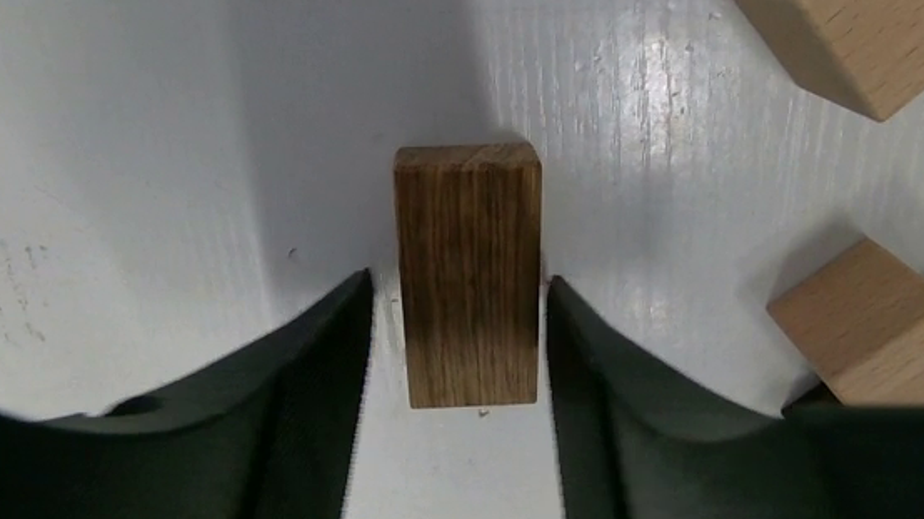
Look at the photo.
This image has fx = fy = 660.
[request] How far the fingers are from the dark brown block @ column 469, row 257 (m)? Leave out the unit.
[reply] 0.016
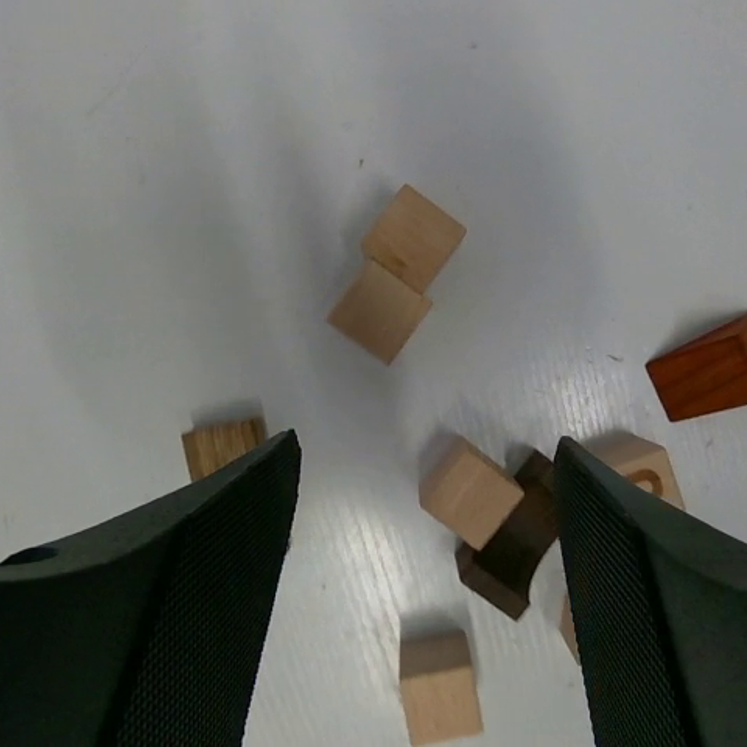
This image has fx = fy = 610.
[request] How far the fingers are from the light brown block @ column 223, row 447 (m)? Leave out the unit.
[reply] 0.128
